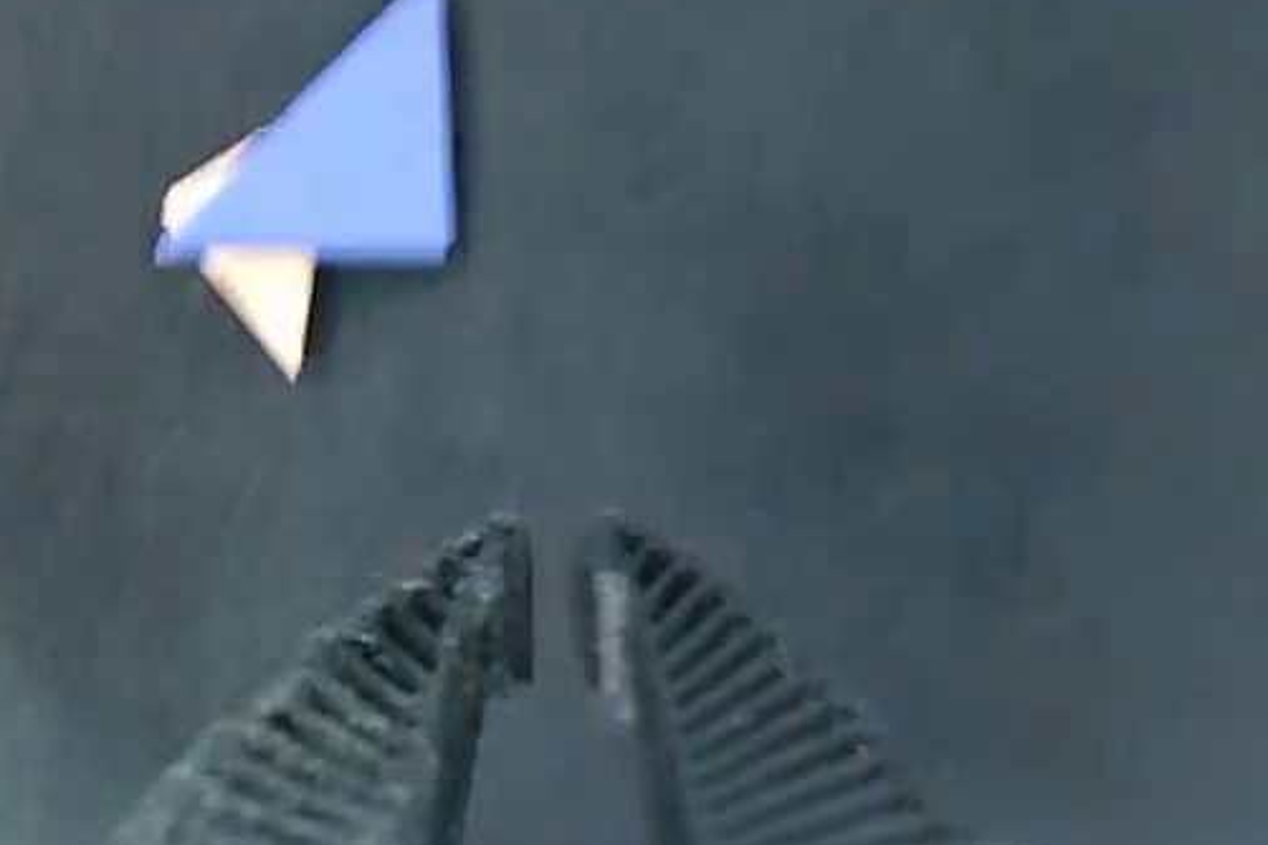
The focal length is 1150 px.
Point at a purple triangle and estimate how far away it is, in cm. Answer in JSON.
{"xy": [348, 175], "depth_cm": 19.6}
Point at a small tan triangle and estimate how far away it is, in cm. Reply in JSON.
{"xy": [267, 282], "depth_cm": 19.3}
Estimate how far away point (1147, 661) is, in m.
0.24
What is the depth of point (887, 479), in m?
0.22
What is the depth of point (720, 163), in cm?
21.3
